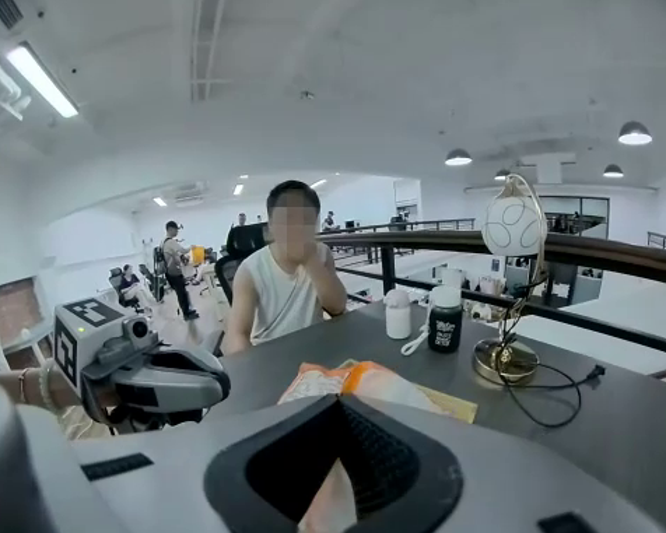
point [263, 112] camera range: 2.94 meters
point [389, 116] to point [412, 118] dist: 0.48 meters
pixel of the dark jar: [447, 325]
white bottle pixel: [399, 315]
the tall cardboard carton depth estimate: no tall cardboard carton visible
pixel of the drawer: not in frame
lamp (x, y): [515, 230]
